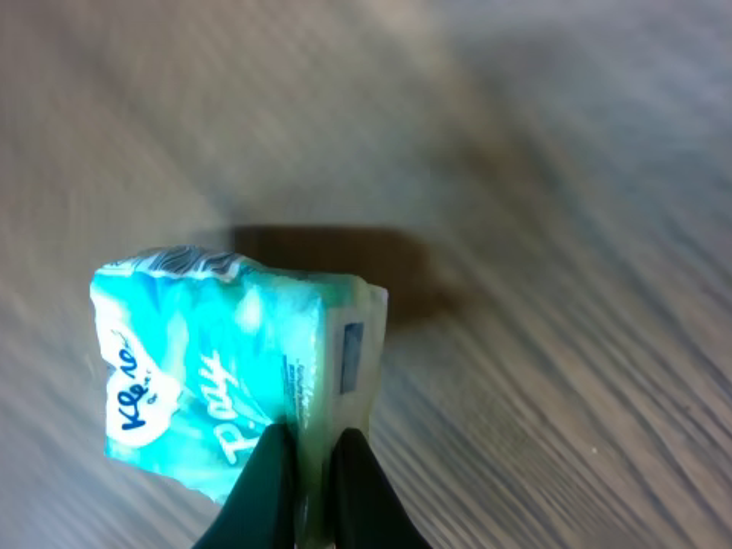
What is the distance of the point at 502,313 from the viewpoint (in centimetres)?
14.0

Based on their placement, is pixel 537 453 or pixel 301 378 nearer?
pixel 301 378

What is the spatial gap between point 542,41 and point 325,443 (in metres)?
0.105

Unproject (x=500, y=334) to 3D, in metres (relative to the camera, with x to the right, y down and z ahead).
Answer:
(0.037, 0.017, 0.141)

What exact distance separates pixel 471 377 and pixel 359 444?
71 millimetres

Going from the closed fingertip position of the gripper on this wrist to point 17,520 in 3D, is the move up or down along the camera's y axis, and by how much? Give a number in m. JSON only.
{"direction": "down", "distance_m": 0.073}

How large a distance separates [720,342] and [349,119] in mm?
110

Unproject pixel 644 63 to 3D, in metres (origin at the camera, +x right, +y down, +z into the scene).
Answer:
(0.064, -0.049, 0.119)

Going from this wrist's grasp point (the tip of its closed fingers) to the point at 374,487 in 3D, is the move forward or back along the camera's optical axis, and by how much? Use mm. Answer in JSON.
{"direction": "back", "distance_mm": 26}

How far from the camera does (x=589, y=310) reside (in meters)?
0.135

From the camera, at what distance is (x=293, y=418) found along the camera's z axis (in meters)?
0.086

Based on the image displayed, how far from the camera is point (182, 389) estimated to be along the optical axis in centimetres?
10.6

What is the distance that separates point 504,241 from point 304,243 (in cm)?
5.6

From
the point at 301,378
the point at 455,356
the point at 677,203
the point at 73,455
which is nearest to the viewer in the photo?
the point at 301,378

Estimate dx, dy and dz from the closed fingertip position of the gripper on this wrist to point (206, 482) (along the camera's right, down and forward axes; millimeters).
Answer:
(-28, 11, 12)

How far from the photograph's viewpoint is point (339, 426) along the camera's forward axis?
0.287 ft

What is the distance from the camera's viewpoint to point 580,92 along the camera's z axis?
0.404 feet

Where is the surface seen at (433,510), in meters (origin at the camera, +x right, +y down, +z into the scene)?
(0.021, 0.075, 0.158)

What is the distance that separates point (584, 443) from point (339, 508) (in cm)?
9.8

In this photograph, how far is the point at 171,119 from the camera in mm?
147

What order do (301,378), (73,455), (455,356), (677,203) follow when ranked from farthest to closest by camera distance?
(73,455) → (455,356) → (677,203) → (301,378)

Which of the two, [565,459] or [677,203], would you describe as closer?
[677,203]

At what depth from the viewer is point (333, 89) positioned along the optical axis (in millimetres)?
135

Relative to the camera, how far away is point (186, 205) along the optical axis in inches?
5.98

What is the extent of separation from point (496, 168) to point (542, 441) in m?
0.079

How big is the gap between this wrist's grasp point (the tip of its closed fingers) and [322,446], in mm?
13

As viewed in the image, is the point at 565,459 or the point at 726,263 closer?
the point at 726,263
